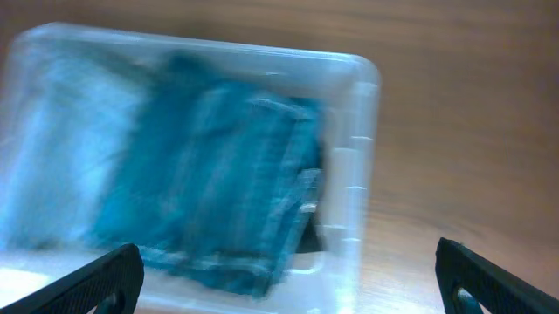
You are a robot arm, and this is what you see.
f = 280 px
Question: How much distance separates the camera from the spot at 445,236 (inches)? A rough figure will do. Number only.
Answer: 16

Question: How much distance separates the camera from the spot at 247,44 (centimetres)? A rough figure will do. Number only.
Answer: 45

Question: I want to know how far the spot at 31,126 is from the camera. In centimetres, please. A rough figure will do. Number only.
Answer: 31

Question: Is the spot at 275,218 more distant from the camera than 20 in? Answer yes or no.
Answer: no

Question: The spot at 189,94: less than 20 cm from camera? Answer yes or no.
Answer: no

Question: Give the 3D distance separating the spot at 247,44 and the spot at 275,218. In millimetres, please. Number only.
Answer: 292

